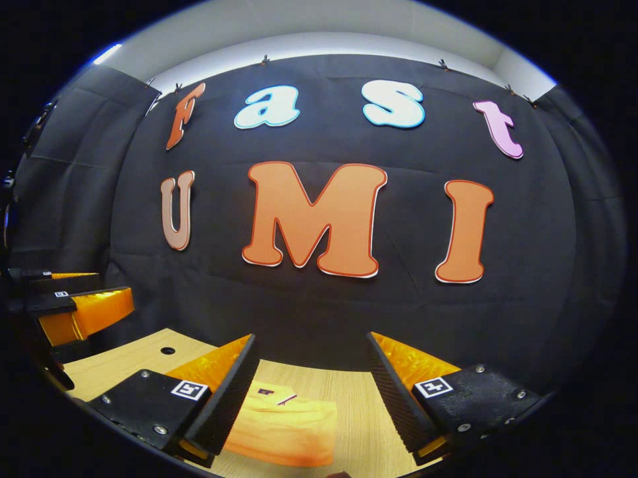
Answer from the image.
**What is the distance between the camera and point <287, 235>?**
The camera is 0.511 m from point <287, 235>.

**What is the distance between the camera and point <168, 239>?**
The camera is 0.590 m from point <168, 239>.

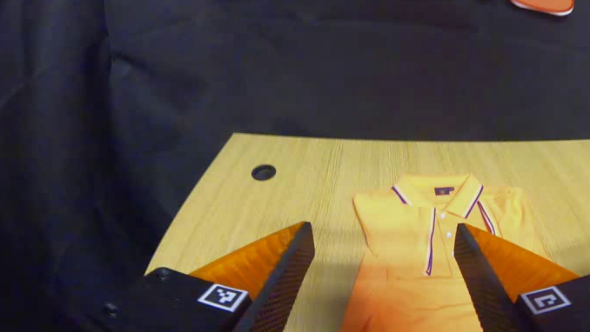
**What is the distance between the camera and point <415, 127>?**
The camera is 0.613 m from point <415, 127>.

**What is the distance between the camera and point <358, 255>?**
The camera is 0.424 m from point <358, 255>.

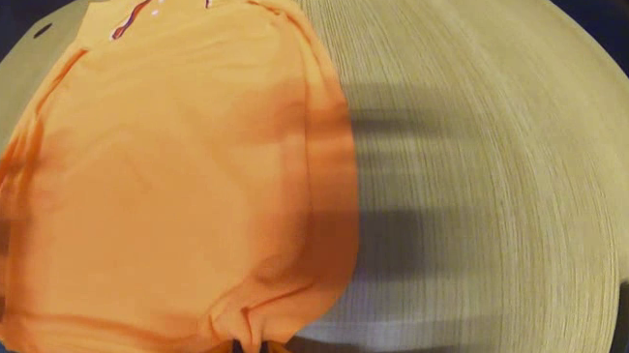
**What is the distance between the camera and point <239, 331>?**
The camera is 0.125 m from point <239, 331>.

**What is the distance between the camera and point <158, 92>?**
The camera is 0.206 m from point <158, 92>.

